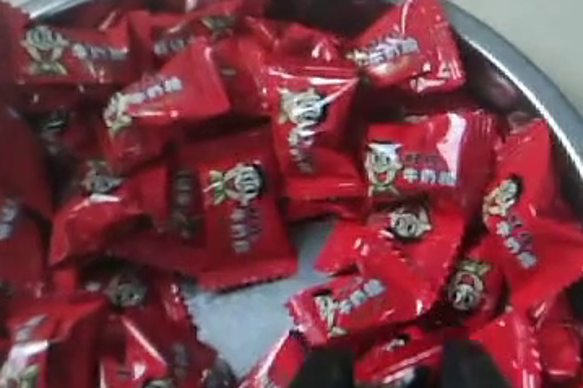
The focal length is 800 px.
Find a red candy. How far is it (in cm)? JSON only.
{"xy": [546, 254], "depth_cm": 20.0}
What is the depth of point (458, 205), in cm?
21.2
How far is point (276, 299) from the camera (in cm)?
23.4
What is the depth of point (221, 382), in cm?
21.6
